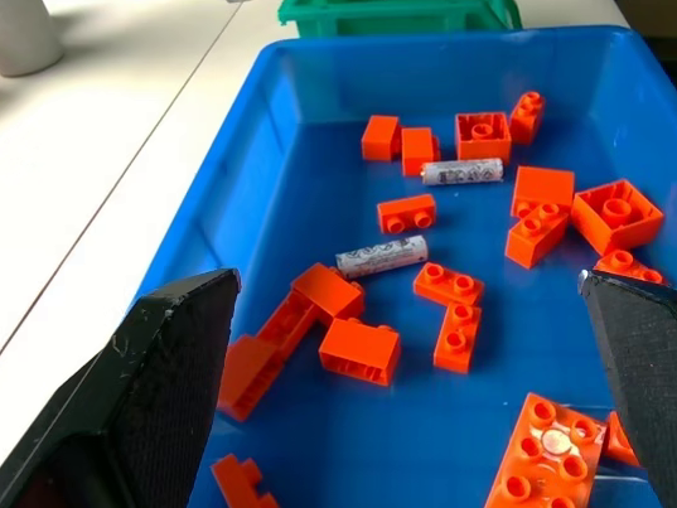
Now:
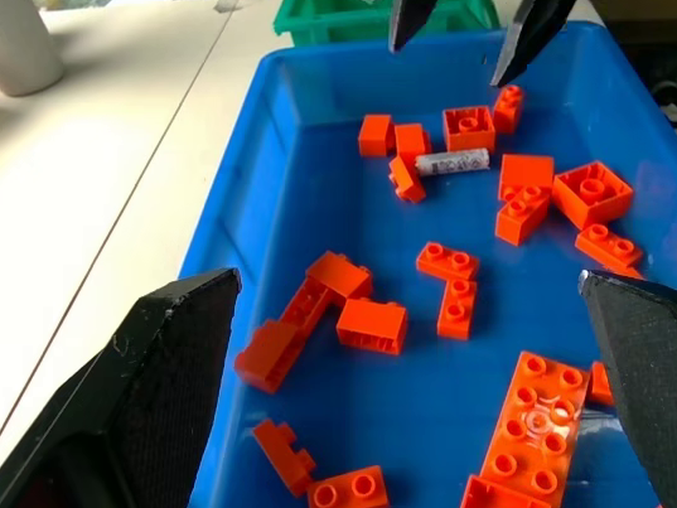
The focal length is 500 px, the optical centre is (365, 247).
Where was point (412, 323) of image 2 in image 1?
[405, 351]
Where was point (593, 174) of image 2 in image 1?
[618, 194]
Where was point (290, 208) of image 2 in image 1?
[282, 212]
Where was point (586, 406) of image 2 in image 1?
[601, 464]
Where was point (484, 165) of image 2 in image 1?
[497, 177]
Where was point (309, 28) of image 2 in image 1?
[316, 18]
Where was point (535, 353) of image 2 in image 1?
[543, 396]
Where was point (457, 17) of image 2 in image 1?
[476, 14]
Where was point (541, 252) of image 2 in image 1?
[556, 278]
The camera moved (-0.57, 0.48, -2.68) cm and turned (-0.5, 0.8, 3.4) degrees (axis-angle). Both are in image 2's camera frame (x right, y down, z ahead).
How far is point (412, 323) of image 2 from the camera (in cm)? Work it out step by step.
In image 1: (405, 351)
Lens distortion: small
Without the rotation = (405, 351) rotated by (0.5, -0.8, -3.4) degrees = (404, 344)
Parallax in y = 344 - 323 = 21 px
Pixels from centre = 344 - 247 = 97 px
Depth = (focal length * move down - pixels from centre * move ahead) / parallax = (500 * 0.48 - 97 * (-2.68)) / 21 = (240 - (-259.96)) / 21 = 499.96 / 21 = 23.8 cm
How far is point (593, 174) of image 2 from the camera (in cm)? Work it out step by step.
In image 1: (618, 194)
Lens distortion: small
Without the rotation = (618, 194) rotated by (0.5, -0.8, -3.4) degrees = (606, 175)
Parallax in x = 606 - 593 = 13 px
Pixels from centre = 606 - 365 = 241 px
Depth = (focal length * move right - pixels from centre * move ahead) / parallax = (500 * (-0.57) - 241 * (-2.68)) / 13 = (-285 - (-645.88)) / 13 = 360.88 / 13 = 27.8 cm
